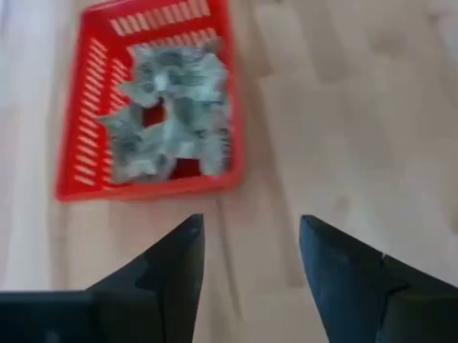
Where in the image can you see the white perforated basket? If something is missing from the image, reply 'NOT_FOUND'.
NOT_FOUND
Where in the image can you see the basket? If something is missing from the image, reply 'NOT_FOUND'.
column 73, row 151
